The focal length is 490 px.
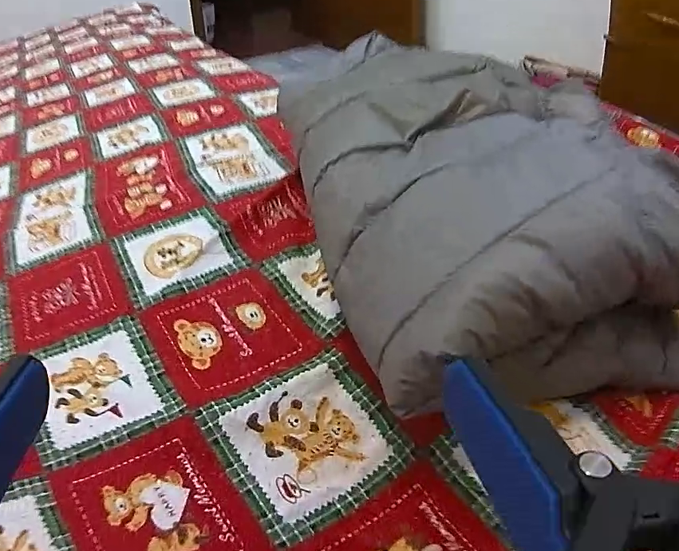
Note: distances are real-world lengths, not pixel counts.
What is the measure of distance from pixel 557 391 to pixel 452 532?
3.58 inches

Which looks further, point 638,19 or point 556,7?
point 556,7

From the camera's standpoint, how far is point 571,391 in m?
0.252

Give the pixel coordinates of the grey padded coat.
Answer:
(503, 220)

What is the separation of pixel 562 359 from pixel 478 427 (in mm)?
149

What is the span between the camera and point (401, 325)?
21.4 cm

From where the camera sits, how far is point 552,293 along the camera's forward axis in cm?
19.4

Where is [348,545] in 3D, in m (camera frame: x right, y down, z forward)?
(0.010, 0.135, 0.224)

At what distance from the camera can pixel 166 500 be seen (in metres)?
0.231

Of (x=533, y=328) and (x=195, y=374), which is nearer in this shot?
(x=533, y=328)

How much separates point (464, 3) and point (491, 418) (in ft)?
7.321

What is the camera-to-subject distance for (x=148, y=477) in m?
0.238

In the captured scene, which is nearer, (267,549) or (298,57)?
(267,549)

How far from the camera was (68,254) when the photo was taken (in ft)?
1.182

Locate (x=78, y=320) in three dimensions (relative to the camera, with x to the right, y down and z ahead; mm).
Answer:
(-178, 35, 310)

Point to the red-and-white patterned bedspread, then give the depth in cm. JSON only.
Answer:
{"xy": [0, 244], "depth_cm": 36.9}

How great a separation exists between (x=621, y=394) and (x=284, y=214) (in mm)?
292

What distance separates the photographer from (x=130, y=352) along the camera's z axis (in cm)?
29.4

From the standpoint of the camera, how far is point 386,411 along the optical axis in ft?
0.902
